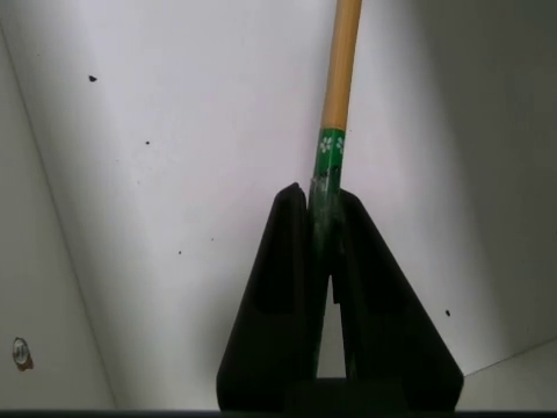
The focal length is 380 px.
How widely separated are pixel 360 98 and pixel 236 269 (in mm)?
107

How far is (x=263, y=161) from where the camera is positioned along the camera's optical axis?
176mm

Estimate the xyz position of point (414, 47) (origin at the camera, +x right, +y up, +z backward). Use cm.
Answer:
(7.2, 8.6, -19.6)

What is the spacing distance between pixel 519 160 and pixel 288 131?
132mm

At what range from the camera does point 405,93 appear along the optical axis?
196 mm

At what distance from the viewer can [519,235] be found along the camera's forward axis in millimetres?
204

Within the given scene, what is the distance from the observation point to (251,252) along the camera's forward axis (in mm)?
181

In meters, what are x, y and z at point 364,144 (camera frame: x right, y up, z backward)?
(0.045, 0.033, -0.195)

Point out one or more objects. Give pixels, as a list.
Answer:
- wooden chopstick (335, 81)

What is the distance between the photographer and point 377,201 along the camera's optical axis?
0.196 m

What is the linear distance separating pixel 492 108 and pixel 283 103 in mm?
118

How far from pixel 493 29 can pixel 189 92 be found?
6.58 inches

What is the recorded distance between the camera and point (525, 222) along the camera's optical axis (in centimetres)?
20.5

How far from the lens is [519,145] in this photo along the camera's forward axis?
204mm

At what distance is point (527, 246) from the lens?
0.670 feet
